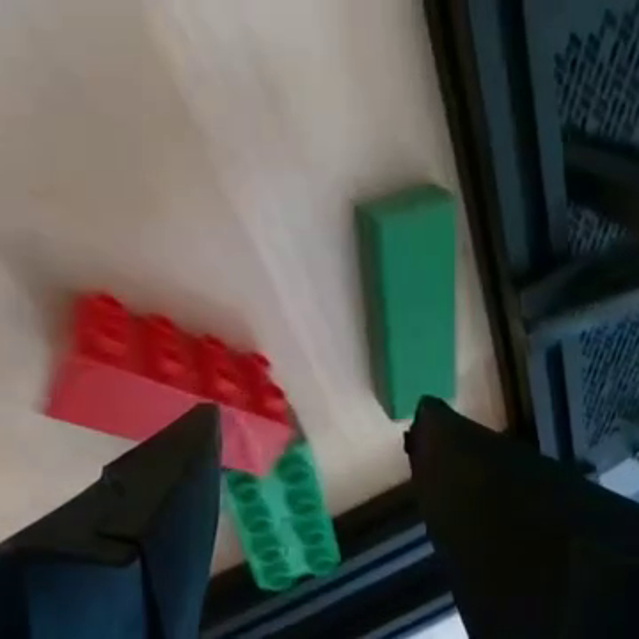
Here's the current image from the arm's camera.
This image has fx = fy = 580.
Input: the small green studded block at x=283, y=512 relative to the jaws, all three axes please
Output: Left 0.1 in; down 2.7 in; forward 2.4 in
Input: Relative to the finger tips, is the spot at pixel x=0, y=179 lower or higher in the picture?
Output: Higher
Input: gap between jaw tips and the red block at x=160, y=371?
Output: 1.8 in
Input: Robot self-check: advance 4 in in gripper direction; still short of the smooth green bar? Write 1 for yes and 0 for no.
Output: 0
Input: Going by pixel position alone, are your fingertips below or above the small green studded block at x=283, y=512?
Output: Above
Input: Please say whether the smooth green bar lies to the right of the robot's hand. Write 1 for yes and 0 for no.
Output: 1
